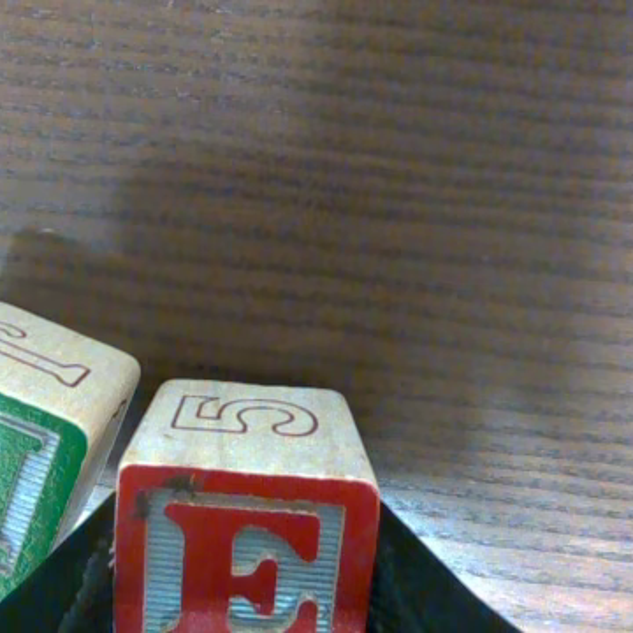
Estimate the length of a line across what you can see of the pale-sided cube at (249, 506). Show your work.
Real span ~ 3.0 cm
Edges: (116, 506), (378, 506)
Apparent span = 378 - 116 = 262 px
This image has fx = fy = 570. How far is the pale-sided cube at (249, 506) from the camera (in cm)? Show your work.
Depth = focal length * real span / apparent span = 570 * 3.0 / 262 = 6.5 cm
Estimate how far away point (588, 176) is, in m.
0.089
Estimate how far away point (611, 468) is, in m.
0.099
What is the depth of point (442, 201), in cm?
9.1
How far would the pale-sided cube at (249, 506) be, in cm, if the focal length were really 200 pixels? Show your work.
Depth = focal length * real span / apparent span = 200 * 3.0 / 262 = 2.3 cm
